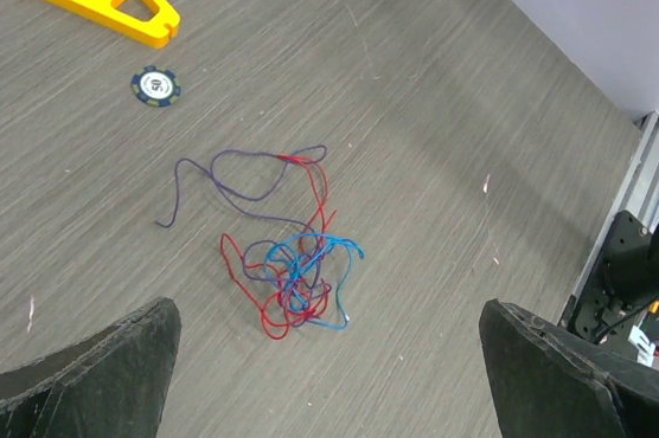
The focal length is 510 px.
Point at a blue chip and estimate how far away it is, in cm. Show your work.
Location: (157, 90)
Edges: (144, 69), (169, 104)
Size in pixels = sqrt((169 - 144)**2 + (104 - 69)**2) = 43 px
True size ~ 3.8 cm
Distance from the camera = focal length * true size / size in pixels = 510 * 3.8 / 43 = 45.1 cm
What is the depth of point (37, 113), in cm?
40.0
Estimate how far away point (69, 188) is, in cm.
39.2
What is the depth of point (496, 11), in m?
0.678
